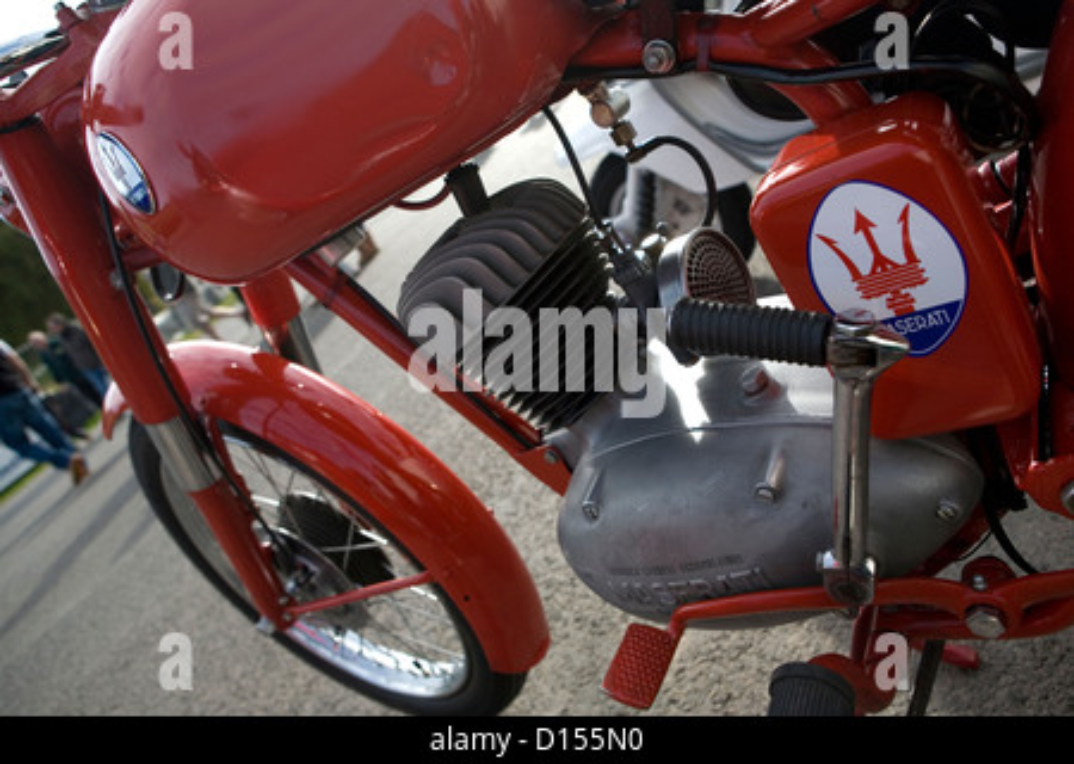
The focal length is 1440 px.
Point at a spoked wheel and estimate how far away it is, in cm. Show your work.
Position in the image: (328, 567)
Endpoints: (137, 423), (500, 710)
Size in pixels = √((500 - 137)² + (710 - 423)²) = 463 px
Real size ≈ 55.7 cm
Distance from the camera = focal length · real size / size in pixels = 1440 · 55.7 / 463 = 173.2 cm
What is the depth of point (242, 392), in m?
1.542
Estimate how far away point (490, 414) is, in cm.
141.9
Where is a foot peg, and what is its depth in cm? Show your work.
Position in the image: (810, 693)
Endpoints: (769, 688), (853, 695)
Size in pixels = √((853 - 769)² + (695 - 688)²) = 84 px
Real size ≈ 7.2 cm
Distance from the camera = focal length · real size / size in pixels = 1440 · 7.2 / 84 = 123.4 cm
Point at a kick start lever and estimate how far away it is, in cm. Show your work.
Position in the image: (853, 450)
Endpoints: (846, 602), (862, 311)
Size in pixels = √((862 - 846)² + (602 - 311)²) = 291 px
Real size ≈ 22.1 cm
Distance from the camera = focal length · real size / size in pixels = 1440 · 22.1 / 291 = 109.4 cm
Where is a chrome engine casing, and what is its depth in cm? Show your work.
Position in the image: (738, 488)
Endpoints: (566, 497), (982, 478)
Size in pixels = √((982 - 566)² + (497 - 478)²) = 416 px
Real size ≈ 36.3 cm
Distance from the camera = focal length · real size / size in pixels = 1440 · 36.3 / 416 = 125.7 cm
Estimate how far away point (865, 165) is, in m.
1.071
